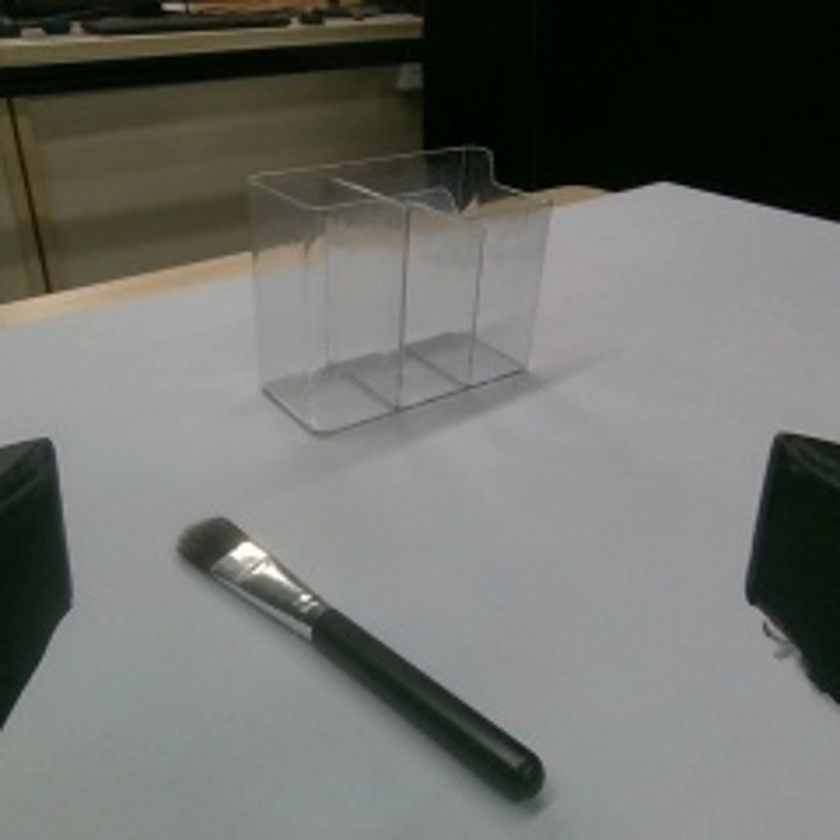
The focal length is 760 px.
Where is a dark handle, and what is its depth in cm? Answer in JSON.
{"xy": [498, 761], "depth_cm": 18.5}
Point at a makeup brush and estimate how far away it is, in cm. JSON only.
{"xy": [215, 547], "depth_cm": 26.2}
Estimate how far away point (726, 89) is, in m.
1.036
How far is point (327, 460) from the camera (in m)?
0.317
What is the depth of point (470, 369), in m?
0.360
